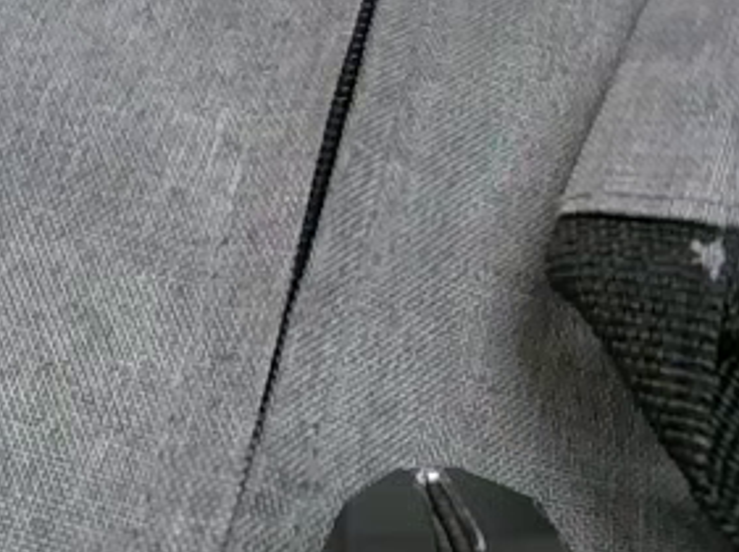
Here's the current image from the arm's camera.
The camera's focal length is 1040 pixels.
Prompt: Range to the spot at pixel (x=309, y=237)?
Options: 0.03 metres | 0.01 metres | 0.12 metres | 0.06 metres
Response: 0.12 metres

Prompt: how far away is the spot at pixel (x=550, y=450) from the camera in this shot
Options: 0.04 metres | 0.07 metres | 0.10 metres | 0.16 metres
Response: 0.10 metres

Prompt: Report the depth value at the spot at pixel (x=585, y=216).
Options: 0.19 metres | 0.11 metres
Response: 0.11 metres

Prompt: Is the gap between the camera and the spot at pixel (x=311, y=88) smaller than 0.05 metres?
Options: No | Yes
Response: No

